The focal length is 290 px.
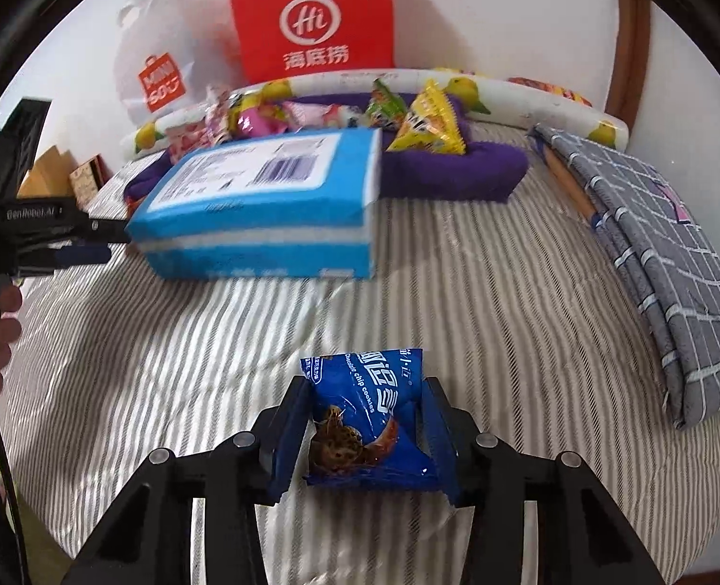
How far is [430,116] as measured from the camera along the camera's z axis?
18.7 cm

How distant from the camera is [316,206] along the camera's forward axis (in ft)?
0.42

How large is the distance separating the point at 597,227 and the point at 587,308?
0.313 ft

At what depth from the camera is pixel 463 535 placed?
0.273 feet

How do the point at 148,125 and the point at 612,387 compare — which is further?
the point at 148,125

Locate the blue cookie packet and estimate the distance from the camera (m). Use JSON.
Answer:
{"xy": [370, 414], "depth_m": 0.103}

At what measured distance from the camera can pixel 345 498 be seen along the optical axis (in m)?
0.10

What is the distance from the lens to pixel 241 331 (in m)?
0.15

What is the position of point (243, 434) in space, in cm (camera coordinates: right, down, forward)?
(-3.5, 4.2, 7.5)

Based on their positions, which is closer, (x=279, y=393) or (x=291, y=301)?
(x=279, y=393)

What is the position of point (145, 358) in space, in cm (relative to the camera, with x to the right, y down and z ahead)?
(-13.3, 3.9, 14.2)

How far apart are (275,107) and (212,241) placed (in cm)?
26.3

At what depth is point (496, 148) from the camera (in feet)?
0.60

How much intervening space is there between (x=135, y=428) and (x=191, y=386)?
4.8 cm

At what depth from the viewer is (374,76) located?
12.04 inches

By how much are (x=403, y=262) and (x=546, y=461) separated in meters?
0.14

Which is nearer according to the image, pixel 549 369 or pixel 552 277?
pixel 549 369

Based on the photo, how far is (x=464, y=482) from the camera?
6.0cm
